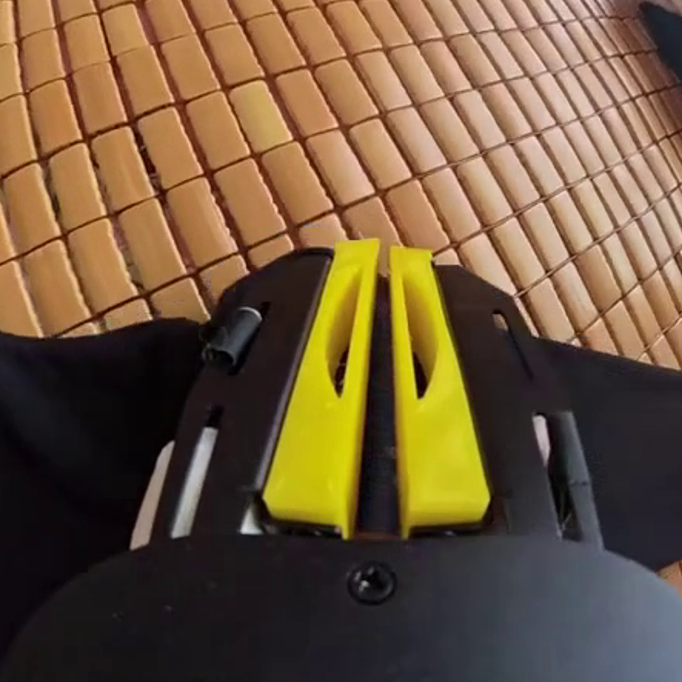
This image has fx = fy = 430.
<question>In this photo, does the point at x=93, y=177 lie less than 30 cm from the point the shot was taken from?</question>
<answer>Yes</answer>
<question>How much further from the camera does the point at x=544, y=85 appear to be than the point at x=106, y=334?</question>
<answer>7.0 cm</answer>
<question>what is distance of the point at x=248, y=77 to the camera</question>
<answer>21.6 cm</answer>
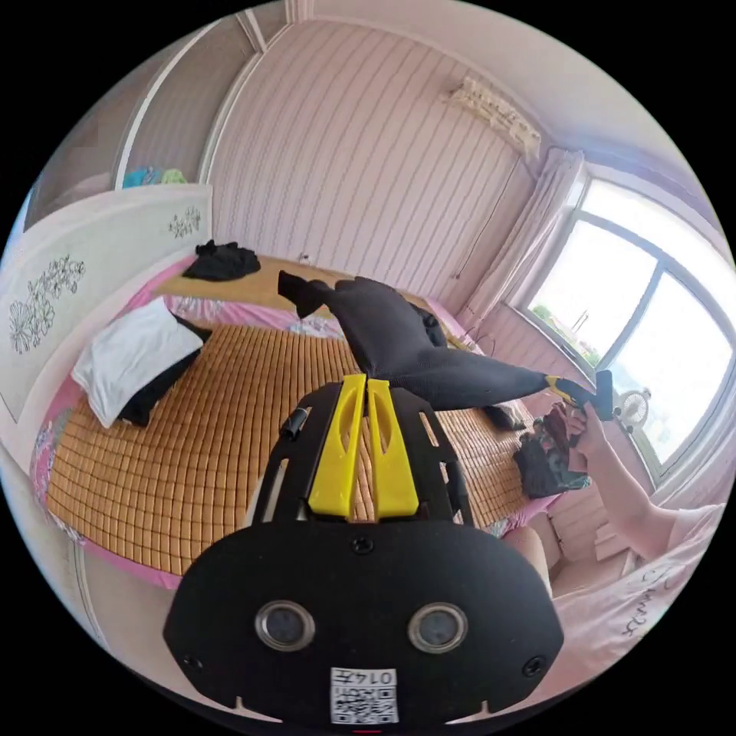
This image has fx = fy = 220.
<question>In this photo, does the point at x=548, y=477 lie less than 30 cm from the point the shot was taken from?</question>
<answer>No</answer>
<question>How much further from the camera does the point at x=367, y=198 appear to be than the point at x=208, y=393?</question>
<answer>100.1 cm</answer>
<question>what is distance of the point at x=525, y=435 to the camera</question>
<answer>89.3 cm</answer>
